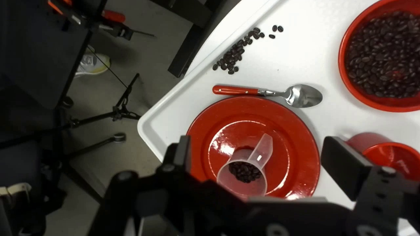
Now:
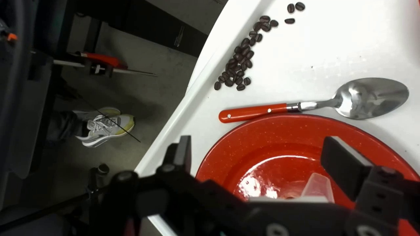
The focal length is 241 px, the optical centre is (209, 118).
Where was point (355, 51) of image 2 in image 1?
[304, 67]
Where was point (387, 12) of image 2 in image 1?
[326, 49]
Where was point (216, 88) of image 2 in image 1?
[213, 68]
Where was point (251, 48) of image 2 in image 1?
[243, 47]
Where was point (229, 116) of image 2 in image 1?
[219, 90]
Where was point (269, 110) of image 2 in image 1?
[246, 91]
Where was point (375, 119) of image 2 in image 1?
[303, 108]
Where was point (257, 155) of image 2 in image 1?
[233, 118]
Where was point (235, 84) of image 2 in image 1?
[227, 69]
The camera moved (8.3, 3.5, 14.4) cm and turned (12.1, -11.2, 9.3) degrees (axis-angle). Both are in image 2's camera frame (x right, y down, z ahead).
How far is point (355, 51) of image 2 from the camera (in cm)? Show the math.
Same point in image 1: (304, 67)
Lens distortion: small
Without the rotation = (304, 67) rotated by (-12.1, 11.2, -9.3) degrees = (353, 97)
Shift in y = 97 − 51 = 46 px
Pixels from centre = 97 − 118 = -21 px
Depth = (focal length × move down − pixels from centre × move ahead) ÷ shift = (241 × 3.5 − (-21) × 14.4) ÷ 46 = (843.5 − (-302.4)) ÷ 46 = 1145.9 ÷ 46 = 24.9 cm
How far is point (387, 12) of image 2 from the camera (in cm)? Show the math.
Same point in image 1: (326, 49)
Lens distortion: small
Without the rotation = (326, 49) rotated by (-12.1, 11.2, -9.3) degrees = (373, 74)
Shift in y = 74 − 12 = 62 px
Pixels from centre = 74 − 118 = -44 px
Depth = (focal length × move down − pixels from centre × move ahead) ÷ shift = (241 × 3.5 − (-44) × 14.4) ÷ 62 = (843.5 − (-633.6)) ÷ 62 = 1477.1 ÷ 62 = 23.8 cm
